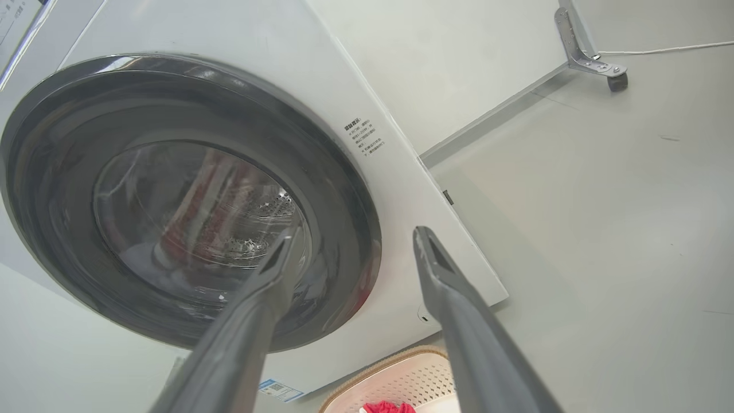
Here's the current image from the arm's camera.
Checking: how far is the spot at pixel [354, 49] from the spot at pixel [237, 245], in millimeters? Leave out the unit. 613
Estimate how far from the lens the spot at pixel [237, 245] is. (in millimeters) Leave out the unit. 488
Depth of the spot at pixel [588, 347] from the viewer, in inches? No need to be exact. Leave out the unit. 17
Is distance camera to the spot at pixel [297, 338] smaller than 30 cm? No.
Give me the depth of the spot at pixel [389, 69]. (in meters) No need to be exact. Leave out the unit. 0.80
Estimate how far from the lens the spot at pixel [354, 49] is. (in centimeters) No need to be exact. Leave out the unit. 76
